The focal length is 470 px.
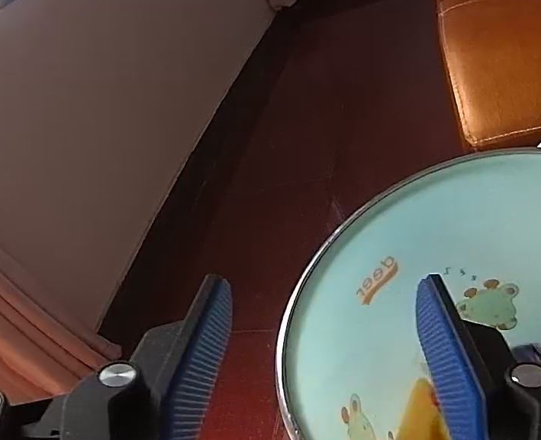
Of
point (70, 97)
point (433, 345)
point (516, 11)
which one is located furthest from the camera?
point (70, 97)

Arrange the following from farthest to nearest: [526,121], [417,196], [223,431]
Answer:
[223,431] → [526,121] → [417,196]

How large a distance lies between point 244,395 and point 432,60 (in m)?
1.341

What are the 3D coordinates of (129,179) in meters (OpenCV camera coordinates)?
(-0.418, -0.113, 1.348)

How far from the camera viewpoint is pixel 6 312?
0.779m

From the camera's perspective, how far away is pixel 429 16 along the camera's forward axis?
1892 millimetres

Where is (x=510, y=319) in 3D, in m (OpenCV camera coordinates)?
(0.198, 0.088, 0.353)

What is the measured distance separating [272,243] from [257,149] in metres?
0.520

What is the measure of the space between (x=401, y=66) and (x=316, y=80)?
38.0cm

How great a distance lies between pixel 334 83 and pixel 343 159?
0.521m

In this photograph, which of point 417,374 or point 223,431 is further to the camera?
point 223,431

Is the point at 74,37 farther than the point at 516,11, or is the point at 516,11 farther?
the point at 74,37

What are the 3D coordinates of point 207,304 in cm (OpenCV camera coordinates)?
(-1.4, 1.9, 10.7)

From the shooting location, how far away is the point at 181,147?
158.3cm

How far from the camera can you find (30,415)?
3.03 inches

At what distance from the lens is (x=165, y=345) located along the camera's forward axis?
93mm

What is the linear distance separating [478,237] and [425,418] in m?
0.141

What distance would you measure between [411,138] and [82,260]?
3.249 ft

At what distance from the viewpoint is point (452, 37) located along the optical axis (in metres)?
0.832

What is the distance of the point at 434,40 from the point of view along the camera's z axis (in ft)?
5.635

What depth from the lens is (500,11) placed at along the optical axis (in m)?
0.806

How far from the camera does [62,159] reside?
112.9cm

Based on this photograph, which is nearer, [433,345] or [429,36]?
[433,345]
